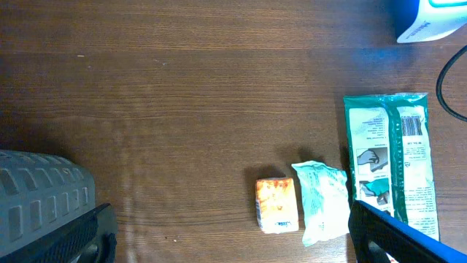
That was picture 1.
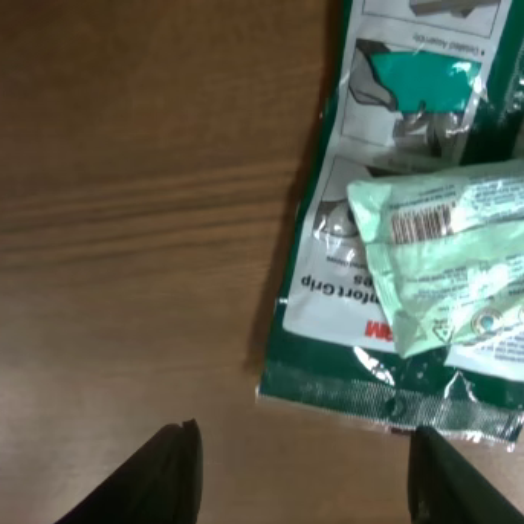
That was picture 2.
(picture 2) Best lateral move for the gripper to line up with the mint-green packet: right.
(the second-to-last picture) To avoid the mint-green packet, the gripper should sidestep left.
